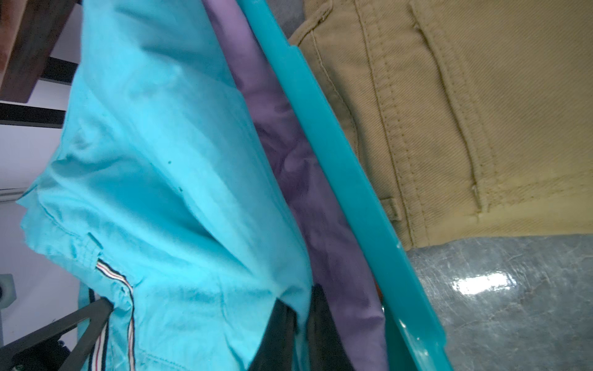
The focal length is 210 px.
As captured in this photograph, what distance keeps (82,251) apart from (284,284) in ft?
0.703

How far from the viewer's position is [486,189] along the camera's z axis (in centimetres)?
11.3

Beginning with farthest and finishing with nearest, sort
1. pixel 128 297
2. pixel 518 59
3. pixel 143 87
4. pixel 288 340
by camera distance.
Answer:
pixel 128 297 > pixel 518 59 > pixel 143 87 > pixel 288 340

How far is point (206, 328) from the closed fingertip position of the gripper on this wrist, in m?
0.080

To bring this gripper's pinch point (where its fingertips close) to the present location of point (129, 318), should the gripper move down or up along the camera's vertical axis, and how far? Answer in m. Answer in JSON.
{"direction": "down", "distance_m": 0.061}

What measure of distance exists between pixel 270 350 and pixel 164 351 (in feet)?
0.489

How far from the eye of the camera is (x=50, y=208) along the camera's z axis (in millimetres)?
187

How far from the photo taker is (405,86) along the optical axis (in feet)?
0.424

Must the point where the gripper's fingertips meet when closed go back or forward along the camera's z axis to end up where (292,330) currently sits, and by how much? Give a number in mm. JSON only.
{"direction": "back", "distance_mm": 26}

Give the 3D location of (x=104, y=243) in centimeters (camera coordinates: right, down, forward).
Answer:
(-15.4, 4.6, 16.8)

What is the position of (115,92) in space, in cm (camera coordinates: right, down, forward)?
(-8.5, -4.0, 9.8)

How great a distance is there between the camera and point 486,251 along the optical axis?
0.508 ft

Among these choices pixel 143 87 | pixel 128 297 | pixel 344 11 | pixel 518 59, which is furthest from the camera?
pixel 128 297

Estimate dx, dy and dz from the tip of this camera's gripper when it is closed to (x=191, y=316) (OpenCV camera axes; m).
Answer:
(-0.074, 0.032, 0.044)

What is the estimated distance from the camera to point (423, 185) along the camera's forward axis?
0.127 m

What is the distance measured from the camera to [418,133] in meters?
0.125

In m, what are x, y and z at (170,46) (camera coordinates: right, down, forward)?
(-0.056, -0.057, 0.092)

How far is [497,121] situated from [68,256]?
33.9cm

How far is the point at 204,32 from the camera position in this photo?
10.6cm

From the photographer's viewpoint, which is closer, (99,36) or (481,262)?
(99,36)

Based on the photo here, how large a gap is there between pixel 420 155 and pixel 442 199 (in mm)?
28

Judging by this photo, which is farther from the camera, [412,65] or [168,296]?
[168,296]

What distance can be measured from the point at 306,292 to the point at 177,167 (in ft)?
0.230

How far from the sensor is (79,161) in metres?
0.159

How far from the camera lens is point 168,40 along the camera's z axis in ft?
0.306

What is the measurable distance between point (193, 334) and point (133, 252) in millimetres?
69
